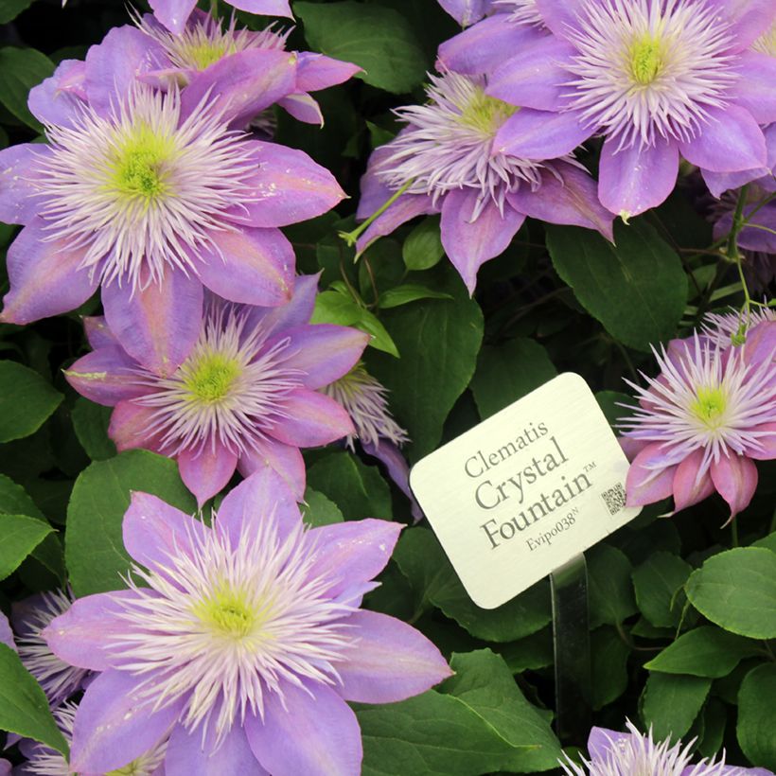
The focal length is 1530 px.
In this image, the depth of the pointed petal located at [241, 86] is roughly 48.6cm.
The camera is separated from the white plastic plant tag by 50.2cm.
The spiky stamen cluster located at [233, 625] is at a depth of 42.4cm.
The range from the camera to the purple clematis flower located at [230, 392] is 50.4cm.
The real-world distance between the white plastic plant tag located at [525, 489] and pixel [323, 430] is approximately 6.9cm.
